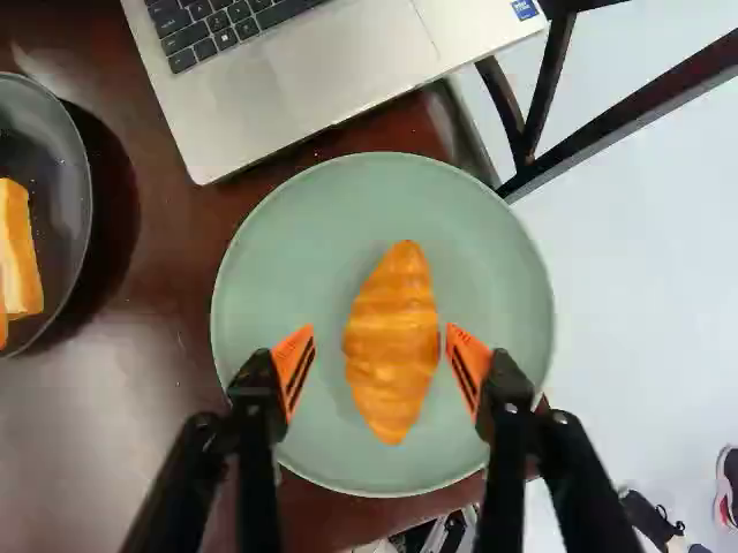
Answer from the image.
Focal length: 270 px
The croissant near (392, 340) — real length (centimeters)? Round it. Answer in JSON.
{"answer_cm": 14}

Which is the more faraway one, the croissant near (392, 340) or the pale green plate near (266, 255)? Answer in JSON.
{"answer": "pale green plate"}

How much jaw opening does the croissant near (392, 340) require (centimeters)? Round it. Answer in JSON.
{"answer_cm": 6}

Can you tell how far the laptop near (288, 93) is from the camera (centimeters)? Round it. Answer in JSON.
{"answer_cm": 21}

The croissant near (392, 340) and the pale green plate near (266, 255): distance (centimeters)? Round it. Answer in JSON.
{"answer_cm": 12}

